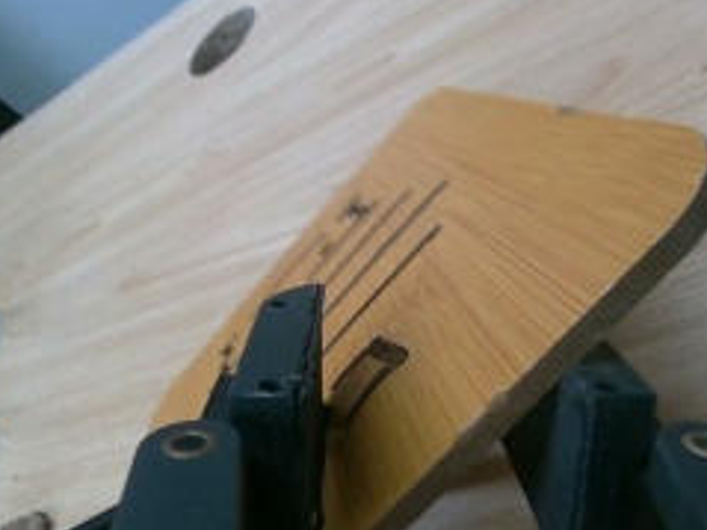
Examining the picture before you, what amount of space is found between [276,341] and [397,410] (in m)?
0.019

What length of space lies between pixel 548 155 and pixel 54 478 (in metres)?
0.223

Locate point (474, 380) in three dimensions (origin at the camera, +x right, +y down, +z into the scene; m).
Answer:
(0.015, 0.014, 0.077)

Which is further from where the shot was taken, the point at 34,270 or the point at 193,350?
the point at 34,270

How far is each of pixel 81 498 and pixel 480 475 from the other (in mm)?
152

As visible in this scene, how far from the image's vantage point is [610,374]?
0.243ft

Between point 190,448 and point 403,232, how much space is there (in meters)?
0.066

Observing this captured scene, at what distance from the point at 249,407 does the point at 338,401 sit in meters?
0.027

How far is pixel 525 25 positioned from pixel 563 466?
176 mm

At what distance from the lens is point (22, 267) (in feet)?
1.198

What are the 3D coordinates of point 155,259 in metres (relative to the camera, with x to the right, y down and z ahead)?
(-0.085, -0.002, 0.279)

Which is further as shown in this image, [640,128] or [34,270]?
[34,270]

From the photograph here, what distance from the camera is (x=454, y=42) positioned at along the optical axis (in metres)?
0.232

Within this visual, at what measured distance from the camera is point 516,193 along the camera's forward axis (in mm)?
94

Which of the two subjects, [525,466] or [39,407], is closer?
[525,466]

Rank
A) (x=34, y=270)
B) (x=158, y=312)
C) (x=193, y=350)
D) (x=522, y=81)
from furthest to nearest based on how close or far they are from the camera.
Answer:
1. (x=34, y=270)
2. (x=158, y=312)
3. (x=193, y=350)
4. (x=522, y=81)

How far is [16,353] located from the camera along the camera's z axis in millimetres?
312

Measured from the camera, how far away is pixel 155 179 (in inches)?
12.64

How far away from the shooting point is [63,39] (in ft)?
5.355

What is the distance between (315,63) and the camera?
285 millimetres

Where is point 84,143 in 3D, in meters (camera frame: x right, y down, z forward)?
(-0.170, -0.076, 0.411)

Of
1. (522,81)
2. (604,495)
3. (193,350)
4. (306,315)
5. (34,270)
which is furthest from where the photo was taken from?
(34,270)

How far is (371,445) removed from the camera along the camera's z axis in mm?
85
